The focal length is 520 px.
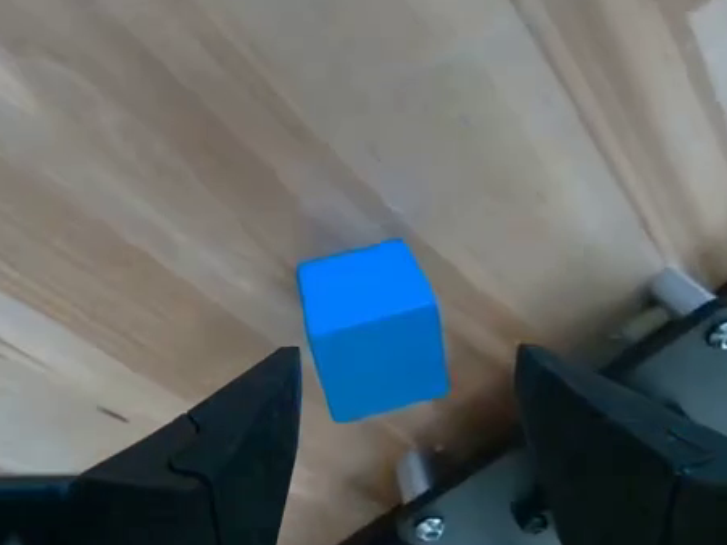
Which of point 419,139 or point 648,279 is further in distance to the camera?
point 648,279

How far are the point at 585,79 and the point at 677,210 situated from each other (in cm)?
5.6

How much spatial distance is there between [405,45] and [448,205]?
0.139 ft

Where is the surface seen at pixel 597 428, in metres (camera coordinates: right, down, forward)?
(0.033, 0.022, 0.074)

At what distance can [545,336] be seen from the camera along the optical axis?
17.3 centimetres

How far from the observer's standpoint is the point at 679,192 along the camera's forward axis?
152 millimetres

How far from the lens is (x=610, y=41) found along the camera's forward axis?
0.409 feet

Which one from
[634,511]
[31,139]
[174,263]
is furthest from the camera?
[174,263]

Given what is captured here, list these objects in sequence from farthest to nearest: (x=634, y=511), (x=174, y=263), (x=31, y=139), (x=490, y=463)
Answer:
(x=490, y=463) > (x=174, y=263) > (x=31, y=139) > (x=634, y=511)

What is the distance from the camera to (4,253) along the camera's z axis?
125 mm

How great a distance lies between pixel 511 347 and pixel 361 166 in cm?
8.3

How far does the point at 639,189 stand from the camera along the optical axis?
149 mm

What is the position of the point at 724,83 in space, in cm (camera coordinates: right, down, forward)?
(9.5, -5.0, 13.6)

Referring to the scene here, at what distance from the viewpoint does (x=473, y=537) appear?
0.176m

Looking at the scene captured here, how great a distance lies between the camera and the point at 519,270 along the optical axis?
0.513 ft

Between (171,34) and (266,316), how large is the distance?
0.246 feet

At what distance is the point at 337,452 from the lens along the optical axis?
185 millimetres

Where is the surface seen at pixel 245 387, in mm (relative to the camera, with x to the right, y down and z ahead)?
(-19, 19, 84)

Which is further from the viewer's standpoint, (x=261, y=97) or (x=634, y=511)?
(x=261, y=97)

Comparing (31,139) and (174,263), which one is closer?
(31,139)

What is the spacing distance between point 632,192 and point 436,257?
59 mm

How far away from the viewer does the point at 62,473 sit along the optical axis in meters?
0.166

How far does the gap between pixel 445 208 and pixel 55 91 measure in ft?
0.309
